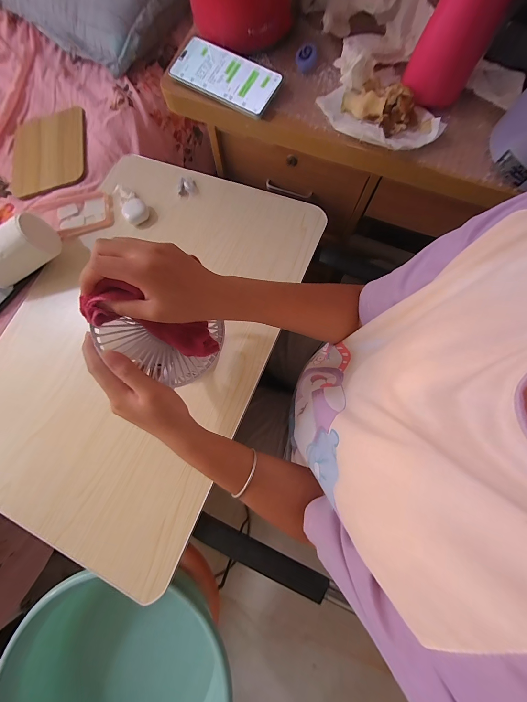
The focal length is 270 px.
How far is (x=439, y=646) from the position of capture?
16.1 cm

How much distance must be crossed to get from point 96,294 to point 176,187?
1.309 ft

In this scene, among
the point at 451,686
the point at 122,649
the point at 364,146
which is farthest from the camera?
the point at 122,649

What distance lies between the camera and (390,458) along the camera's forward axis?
232mm

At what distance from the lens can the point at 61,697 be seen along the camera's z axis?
0.448 m

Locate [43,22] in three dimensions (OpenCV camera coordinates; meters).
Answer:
(-0.498, -0.746, 0.611)

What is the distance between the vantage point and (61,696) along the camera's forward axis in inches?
17.66

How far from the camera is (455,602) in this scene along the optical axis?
0.161 m

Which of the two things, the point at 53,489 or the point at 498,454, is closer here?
the point at 498,454

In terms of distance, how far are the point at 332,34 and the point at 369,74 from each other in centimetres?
12.4

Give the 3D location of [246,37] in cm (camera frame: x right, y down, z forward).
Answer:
(-2.6, -47.0, 40.3)

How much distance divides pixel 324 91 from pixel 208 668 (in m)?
1.023

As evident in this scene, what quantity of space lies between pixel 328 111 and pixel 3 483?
0.745 metres

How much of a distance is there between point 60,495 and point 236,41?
754mm

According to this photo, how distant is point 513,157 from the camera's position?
345 mm

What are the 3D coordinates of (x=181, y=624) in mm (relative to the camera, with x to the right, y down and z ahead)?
(-168, 563, 555)

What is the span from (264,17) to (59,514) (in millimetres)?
783

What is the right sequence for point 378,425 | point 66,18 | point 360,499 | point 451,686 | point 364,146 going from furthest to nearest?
1. point 66,18
2. point 364,146
3. point 378,425
4. point 360,499
5. point 451,686

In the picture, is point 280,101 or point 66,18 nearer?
point 280,101

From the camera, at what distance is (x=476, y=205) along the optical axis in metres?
0.390

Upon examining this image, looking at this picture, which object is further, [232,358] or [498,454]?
[232,358]

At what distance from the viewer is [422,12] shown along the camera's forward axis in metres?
0.369

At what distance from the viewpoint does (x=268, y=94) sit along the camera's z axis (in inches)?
14.96
